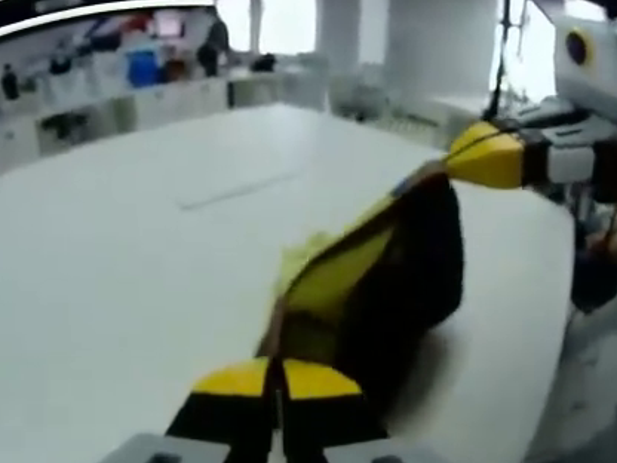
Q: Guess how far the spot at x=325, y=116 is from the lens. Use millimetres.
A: Roughly 1122mm.
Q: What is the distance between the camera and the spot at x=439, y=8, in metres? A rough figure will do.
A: Roughly 3.65m.
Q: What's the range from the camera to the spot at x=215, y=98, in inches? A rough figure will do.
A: Close to 91in.
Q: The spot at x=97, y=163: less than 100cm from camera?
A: Yes.
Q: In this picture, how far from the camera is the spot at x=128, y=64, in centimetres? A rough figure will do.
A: It's about 184cm away.
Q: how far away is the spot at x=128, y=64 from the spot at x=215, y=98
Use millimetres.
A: Roughly 776mm.
